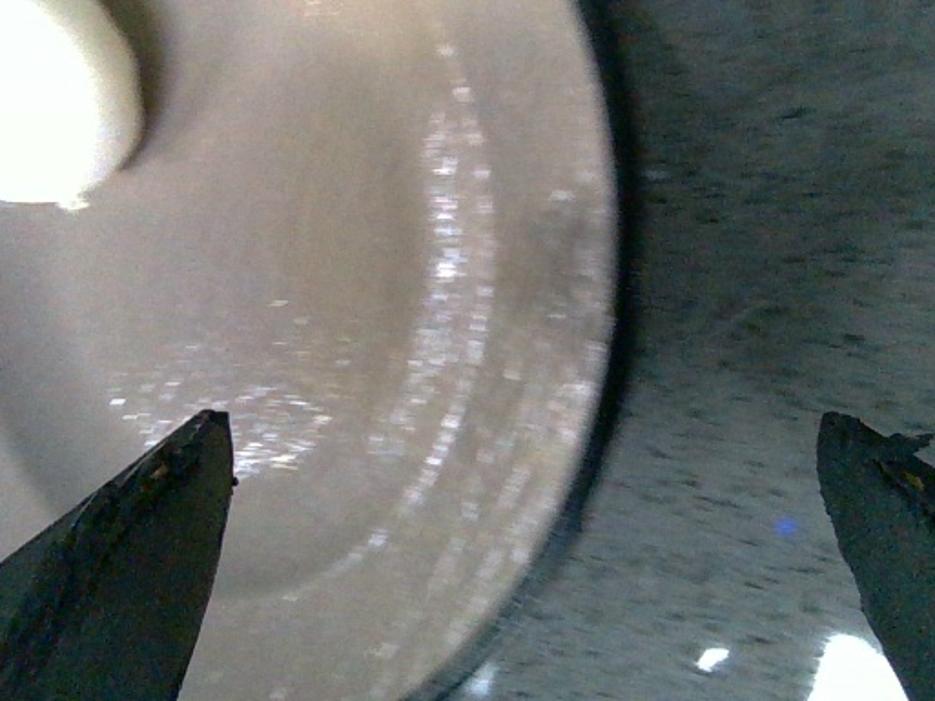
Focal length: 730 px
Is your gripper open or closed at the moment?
My gripper is open.
Advance the TCP 0.05 meters along its approach direction: would it remain short of the point at (13, 79)? Yes or no?
yes
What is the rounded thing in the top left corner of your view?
A smooth, pale, rounded object
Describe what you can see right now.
A shiny beige plate with a pale rounded object on it sits on a dark speckled surface, with two dark gripper fingers at the lower left and right.
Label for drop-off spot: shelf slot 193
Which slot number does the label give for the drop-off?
The label gives slot 193.
how far should the hand go to the side and up or down to be in front of the point at (13, 79)
Give it in m.
left: 0.113 meters / up: 0.024 meters
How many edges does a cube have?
Twelve edges
